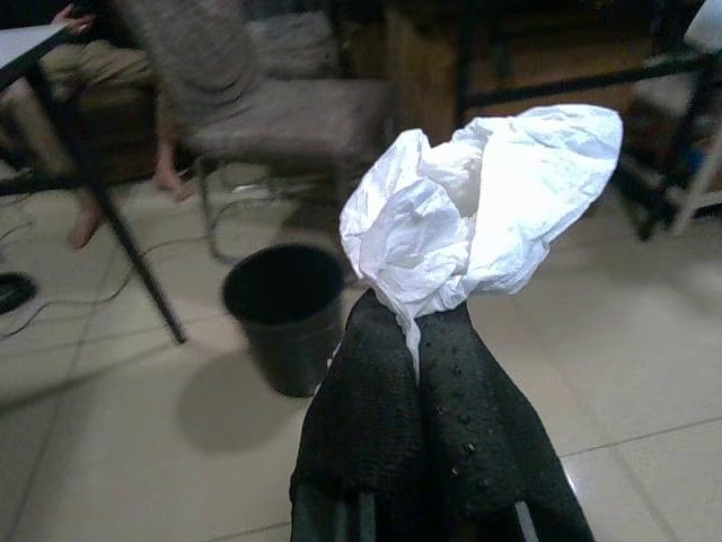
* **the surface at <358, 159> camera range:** 101.2 cm
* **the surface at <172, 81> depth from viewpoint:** 102.3 cm
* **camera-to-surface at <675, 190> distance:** 121.6 cm
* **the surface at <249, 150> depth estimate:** 103.4 cm
